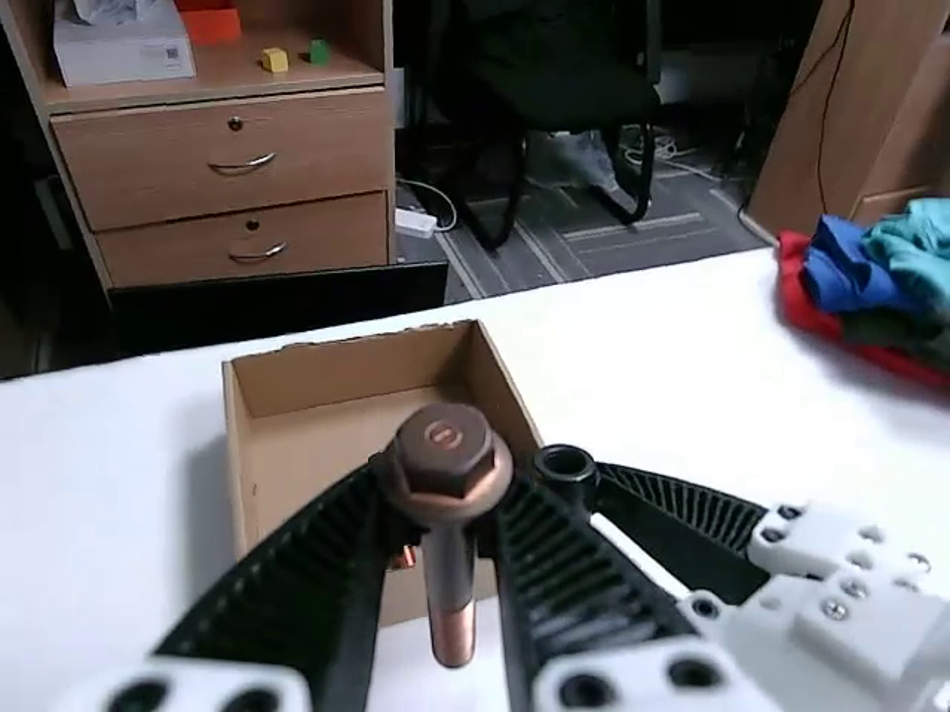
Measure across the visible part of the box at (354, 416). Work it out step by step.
Actual size ~ 15.8 cm
Endpoints: (228, 460), (502, 366)
Size in the image = sqrt((502 - 228)**2 + (460 - 366)**2) = 290 px
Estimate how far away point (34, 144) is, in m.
1.596
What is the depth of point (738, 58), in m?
2.355
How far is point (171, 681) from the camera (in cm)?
7.2
